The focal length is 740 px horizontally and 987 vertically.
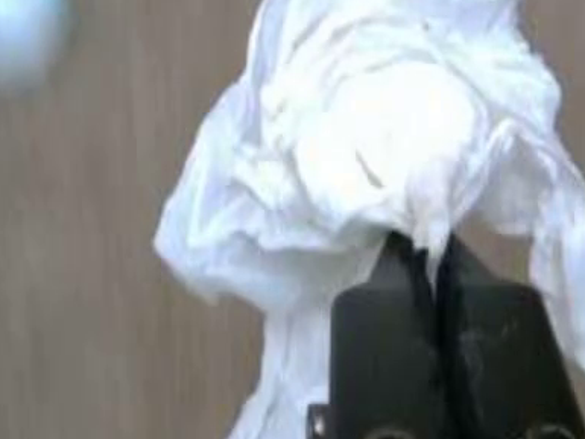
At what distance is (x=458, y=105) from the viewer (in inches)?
5.59

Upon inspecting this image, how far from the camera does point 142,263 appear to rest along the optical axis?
282 mm

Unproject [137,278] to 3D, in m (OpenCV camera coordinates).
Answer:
(-0.056, 0.017, 0.279)

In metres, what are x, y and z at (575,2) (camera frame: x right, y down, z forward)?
(0.132, -0.075, 0.337)

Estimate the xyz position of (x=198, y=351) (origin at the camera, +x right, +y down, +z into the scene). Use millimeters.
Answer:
(-32, 35, 264)

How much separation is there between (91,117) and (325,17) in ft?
0.592

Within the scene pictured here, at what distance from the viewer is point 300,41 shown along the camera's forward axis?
16.1 cm

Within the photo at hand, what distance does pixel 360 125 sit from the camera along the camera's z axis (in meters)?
0.145

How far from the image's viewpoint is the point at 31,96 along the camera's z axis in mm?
323

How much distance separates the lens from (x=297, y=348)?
15.8cm

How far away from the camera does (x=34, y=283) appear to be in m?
0.280

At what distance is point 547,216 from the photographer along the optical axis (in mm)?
146

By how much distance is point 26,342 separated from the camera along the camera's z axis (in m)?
0.268

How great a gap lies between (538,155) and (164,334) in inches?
6.26
